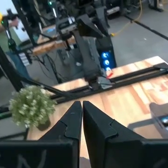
the potted plant seen at (31,107)_width (centimeters) = 16.5
the potted plant seen at (31,107) depth (from camera) (centimeters) = 57.2
